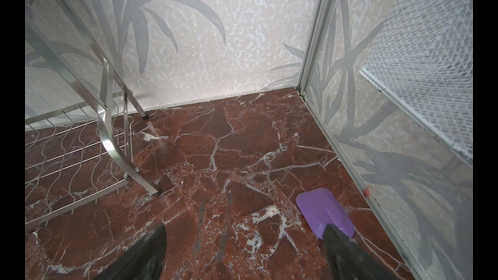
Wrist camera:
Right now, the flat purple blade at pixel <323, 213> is twenty-three centimetres from the gripper tips.
